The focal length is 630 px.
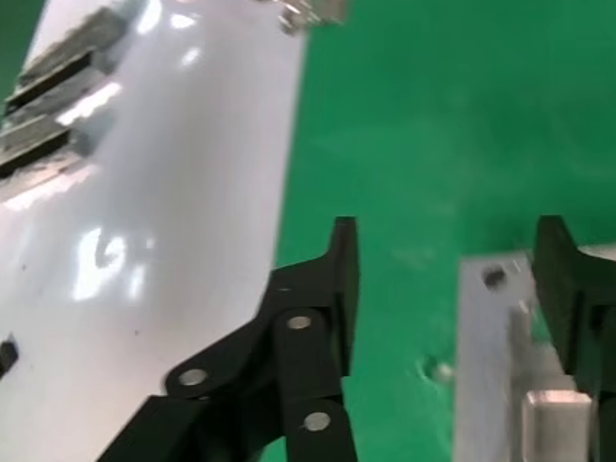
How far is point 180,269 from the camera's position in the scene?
0.487m

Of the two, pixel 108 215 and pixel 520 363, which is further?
pixel 108 215

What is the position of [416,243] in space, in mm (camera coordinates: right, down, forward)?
(45, 5, 257)

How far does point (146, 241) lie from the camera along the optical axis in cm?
52.2

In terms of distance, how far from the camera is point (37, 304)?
57.2cm

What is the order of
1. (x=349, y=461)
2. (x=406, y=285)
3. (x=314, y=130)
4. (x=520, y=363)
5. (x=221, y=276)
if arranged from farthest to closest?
1. (x=221, y=276)
2. (x=314, y=130)
3. (x=406, y=285)
4. (x=520, y=363)
5. (x=349, y=461)

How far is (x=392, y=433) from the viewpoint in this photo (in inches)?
9.14

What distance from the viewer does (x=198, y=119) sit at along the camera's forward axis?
1.786 feet

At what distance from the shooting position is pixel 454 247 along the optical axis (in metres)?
0.246

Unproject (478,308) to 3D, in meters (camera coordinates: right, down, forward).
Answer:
(0.060, 0.027, 0.217)

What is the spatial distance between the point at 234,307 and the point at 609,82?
287 millimetres

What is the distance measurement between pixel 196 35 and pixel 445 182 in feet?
1.325

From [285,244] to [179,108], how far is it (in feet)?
1.016

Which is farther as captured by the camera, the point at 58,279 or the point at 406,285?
the point at 58,279

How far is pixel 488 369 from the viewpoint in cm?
20.9

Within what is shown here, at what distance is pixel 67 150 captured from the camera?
60.7 cm

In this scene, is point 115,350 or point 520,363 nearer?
point 520,363

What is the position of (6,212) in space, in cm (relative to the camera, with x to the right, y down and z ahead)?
(-28.4, -1.8, 65.2)

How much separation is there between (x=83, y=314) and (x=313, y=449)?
476 mm

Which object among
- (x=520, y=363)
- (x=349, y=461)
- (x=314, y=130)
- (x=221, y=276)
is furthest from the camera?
(x=221, y=276)

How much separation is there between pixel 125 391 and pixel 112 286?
0.091m

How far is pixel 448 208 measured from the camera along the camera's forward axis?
0.834 ft

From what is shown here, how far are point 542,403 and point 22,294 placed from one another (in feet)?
1.646
